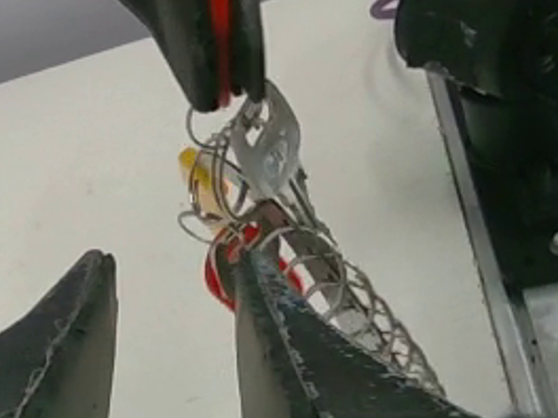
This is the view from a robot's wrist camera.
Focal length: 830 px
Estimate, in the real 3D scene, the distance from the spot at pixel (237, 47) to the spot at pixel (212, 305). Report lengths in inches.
approx. 15 in
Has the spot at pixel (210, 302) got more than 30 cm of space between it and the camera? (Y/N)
Y
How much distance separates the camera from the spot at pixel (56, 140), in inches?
approx. 27 in
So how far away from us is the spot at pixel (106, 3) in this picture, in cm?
approx. 76 cm
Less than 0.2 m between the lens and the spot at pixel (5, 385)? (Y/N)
Y
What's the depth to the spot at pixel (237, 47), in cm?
approx. 14 cm
